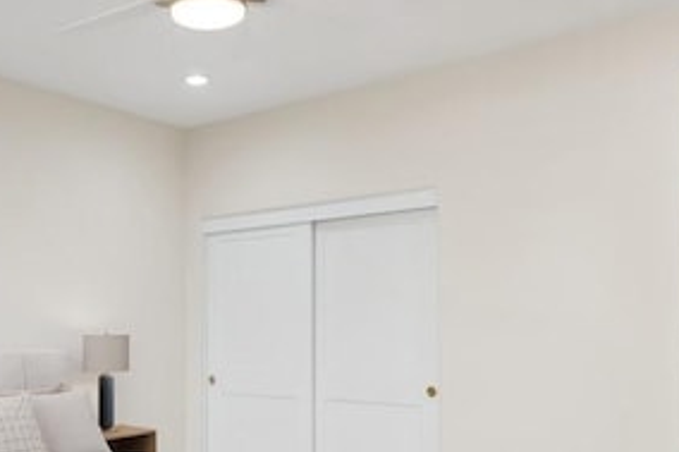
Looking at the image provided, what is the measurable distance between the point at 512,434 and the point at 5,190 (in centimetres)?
317

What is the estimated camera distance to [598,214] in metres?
3.96

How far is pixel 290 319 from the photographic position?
4995mm

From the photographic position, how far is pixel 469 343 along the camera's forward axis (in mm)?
4228

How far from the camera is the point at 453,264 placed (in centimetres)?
433

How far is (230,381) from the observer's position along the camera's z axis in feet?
17.0

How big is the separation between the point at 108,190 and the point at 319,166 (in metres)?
1.41

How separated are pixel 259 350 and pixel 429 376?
4.17 feet

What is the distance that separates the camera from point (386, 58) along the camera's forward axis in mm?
4317

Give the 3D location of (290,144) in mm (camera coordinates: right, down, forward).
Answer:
(-350, -527, 5040)

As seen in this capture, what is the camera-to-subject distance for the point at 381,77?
15.2 ft

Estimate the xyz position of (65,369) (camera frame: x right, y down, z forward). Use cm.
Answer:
(-165, 86, 420)

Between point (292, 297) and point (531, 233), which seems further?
point (292, 297)

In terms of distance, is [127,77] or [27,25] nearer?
[27,25]

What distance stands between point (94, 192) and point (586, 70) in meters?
2.94

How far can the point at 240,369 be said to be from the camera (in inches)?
203

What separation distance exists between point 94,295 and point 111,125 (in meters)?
1.16

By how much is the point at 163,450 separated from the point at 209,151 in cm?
220

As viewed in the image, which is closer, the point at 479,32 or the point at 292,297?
the point at 479,32

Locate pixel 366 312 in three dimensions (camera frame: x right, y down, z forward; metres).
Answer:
(0.15, 0.55, 4.71)

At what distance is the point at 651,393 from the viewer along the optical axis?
3.72m
